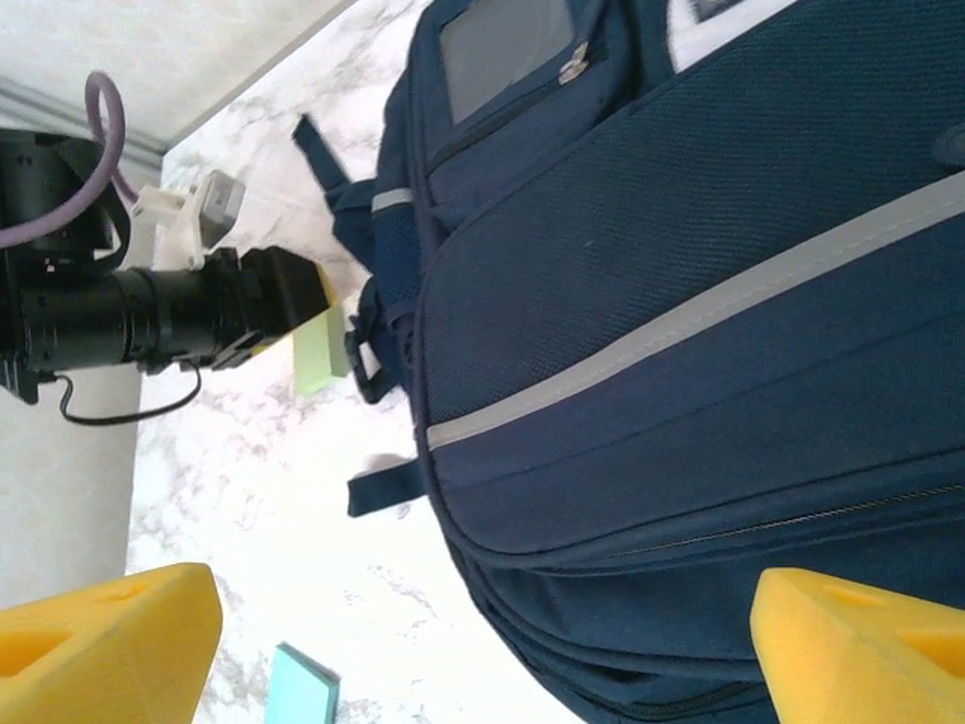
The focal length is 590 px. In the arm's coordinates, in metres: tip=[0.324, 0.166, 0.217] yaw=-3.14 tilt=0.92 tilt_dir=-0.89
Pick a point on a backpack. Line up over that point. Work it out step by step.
Backpack: pixel (679, 302)
Where the gripper would land: (690, 545)
Error right in the picture ≈ 0.000 m
Error up in the picture ≈ 0.069 m
Picture right, in the arm's axes = (cos(yaw), sin(yaw)) = (cos(-3.14), sin(-3.14)) = (-1.000, -0.002)
Picture up, in the arm's axes = (-sin(yaw), cos(yaw)) = (0.002, -1.000)
Move = error right · picture right + error up · picture up = 0.000 · (-1.000, -0.002) + 0.069 · (0.002, -1.000) = (0.000, -0.069) m
Goal = tip + move = (0.324, 0.166) + (0.000, -0.069) = (0.324, 0.097) m
Distance to move = √(0.000² + (-0.069)²) = 0.069 m
Lined up before the move (within 0.02 m)? 0.069 ≥ 0.02, so no
